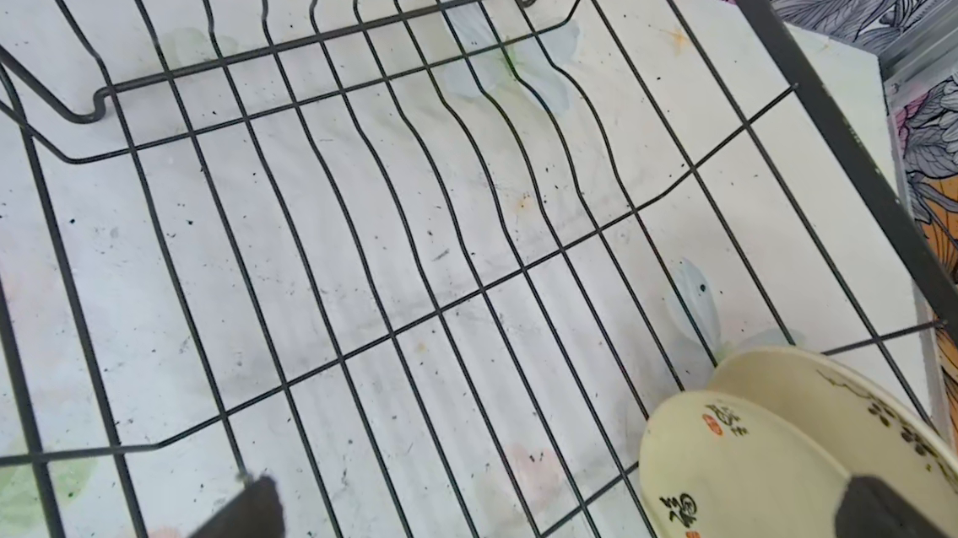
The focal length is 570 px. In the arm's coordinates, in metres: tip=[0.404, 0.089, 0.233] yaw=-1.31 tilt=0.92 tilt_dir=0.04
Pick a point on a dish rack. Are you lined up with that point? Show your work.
Dish rack: at (396, 99)
Where the gripper would land if it went straight down: (435, 475)
Gap right in the image ≈ -0.042 m
Gap up in the image ≈ 0.197 m
Image right, in the arm's axes = (cos(yaw), sin(yaw)) = (cos(-1.31), sin(-1.31)) = (0.258, -0.966)
Image up, in the arm's axes = (-sin(yaw), cos(yaw)) = (0.966, 0.258)
Move = gap right × image right + gap up × image up = -0.042 × (0.258, -0.966) + 0.197 × (0.966, 0.258) = (0.179, 0.091) m
Target = tip + move = (0.404, 0.089) + (0.179, 0.091) = (0.583, 0.180) m
Distance to move = √(0.179² + 0.091²) = 0.201 m
Lined up (within 0.02 m)? 0.201 ≥ 0.02, so no
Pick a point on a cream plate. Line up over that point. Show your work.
Cream plate: at (852, 418)
Where the gripper would land if it went straight down: (435, 475)
Gap right in the image ≈ 0.165 m
Gap up in the image ≈ 0.021 m
Image right, in the arm's axes = (cos(yaw), sin(yaw)) = (cos(-1.31), sin(-1.31)) = (0.258, -0.966)
Image up, in the arm's axes = (-sin(yaw), cos(yaw)) = (0.966, 0.258)
Move = gap right × image right + gap up × image up = 0.165 × (0.258, -0.966) + 0.021 × (0.966, 0.258) = (0.063, -0.154) m
Target = tip + move = (0.404, 0.089) + (0.063, -0.154) = (0.467, -0.065) m
Distance to move = √(0.063² + (-0.154)²) = 0.166 m
Already lined up (within 0.02 m)? 0.166 ≥ 0.02, so no
